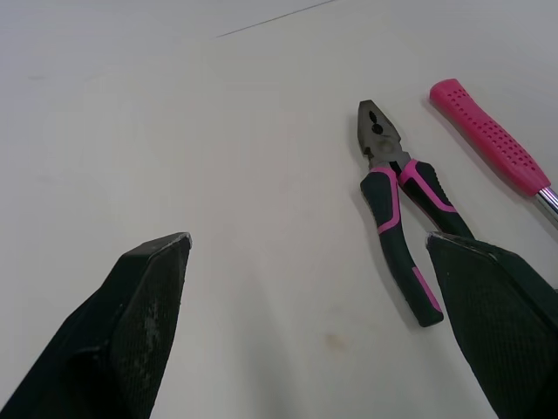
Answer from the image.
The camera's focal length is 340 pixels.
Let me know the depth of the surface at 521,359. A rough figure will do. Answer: 6 cm
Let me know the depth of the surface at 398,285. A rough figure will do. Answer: 20 cm
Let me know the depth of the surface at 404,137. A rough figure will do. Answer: 25 cm
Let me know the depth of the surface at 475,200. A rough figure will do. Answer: 23 cm
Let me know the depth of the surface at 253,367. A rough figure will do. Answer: 19 cm
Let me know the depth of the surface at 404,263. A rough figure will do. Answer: 19 cm
